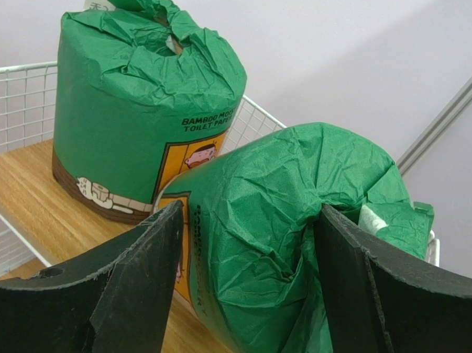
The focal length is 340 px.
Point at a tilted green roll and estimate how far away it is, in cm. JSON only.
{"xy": [280, 188], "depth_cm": 13.5}
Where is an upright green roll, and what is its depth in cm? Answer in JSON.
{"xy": [138, 94], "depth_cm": 17.7}
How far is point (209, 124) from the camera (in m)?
0.207
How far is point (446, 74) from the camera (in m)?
0.702
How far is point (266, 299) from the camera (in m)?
0.129
